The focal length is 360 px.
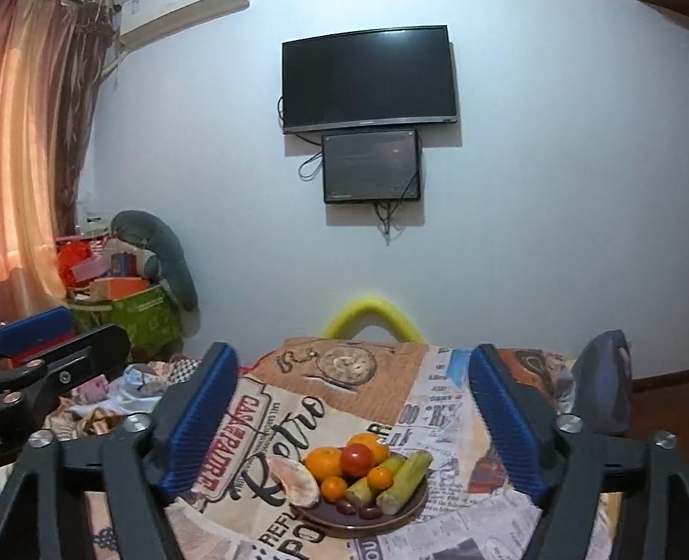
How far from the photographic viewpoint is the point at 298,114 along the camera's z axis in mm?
1388

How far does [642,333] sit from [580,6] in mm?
1576

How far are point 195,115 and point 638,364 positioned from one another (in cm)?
253.7

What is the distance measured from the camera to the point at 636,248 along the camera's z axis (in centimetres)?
124.1

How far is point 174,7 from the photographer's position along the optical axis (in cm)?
133.3

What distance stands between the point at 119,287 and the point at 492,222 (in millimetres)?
1612

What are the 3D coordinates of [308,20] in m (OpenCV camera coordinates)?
(-0.172, -1.180, 1.356)

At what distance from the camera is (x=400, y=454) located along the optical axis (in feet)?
1.614

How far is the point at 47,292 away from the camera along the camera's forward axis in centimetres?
132.7

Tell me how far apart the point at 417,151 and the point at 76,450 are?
55.06 inches

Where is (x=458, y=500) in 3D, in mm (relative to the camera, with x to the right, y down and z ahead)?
(150, 299, 409)

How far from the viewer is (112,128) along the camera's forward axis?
169.4cm

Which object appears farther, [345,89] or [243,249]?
[243,249]

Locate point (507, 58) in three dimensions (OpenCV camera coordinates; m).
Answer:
(0.687, -0.922, 1.212)

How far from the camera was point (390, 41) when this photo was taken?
124.6 cm

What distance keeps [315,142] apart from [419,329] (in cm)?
91.5

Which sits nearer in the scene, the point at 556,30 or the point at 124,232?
the point at 556,30

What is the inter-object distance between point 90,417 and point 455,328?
1361 millimetres

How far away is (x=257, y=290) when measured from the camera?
1.664m

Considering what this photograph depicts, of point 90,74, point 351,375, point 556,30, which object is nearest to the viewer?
point 351,375

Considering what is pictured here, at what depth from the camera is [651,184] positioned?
3.813ft

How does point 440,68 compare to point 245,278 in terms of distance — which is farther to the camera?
point 245,278

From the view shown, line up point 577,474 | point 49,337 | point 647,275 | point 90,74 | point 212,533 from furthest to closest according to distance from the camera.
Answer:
1. point 90,74
2. point 647,275
3. point 212,533
4. point 49,337
5. point 577,474
